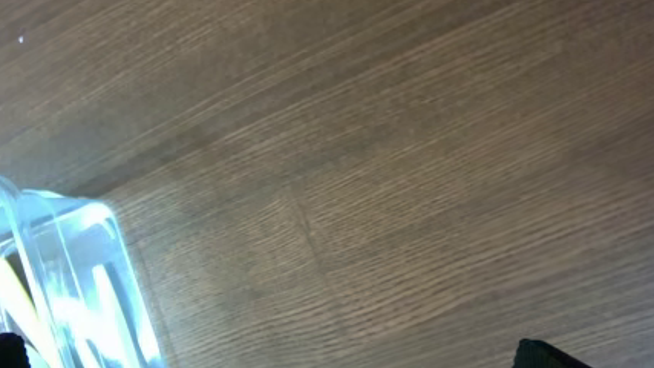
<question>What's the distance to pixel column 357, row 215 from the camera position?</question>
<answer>approximately 29.0 cm</answer>
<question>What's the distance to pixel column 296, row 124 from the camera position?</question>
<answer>approximately 29.6 cm</answer>
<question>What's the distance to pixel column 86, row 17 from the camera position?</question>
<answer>approximately 31.8 cm</answer>
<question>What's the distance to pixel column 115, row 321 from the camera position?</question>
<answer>approximately 30.9 cm</answer>
